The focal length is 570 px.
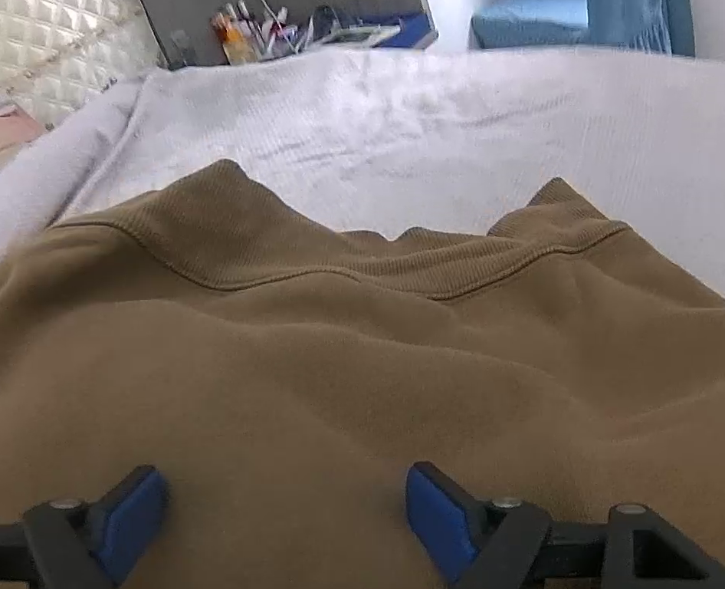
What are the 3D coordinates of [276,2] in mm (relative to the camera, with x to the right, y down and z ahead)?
(-194, -748, 1307)

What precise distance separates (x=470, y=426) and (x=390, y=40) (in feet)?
3.631

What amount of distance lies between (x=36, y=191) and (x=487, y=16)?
3.748ft

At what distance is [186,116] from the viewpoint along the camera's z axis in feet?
2.043

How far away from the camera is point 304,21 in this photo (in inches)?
50.93

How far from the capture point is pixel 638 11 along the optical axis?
103.4 cm

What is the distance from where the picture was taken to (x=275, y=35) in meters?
1.236

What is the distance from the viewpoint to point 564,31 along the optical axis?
114.1cm

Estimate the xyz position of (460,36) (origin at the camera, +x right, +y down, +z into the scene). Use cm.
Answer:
(25.8, -64.2, 130.6)

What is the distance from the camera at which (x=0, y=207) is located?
0.561m

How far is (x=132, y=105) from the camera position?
0.701m

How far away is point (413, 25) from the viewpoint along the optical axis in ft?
3.786

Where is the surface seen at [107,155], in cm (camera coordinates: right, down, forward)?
(-30.6, -17.8, 63.7)

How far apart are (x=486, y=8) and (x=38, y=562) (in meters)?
1.576

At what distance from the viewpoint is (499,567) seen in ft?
0.239
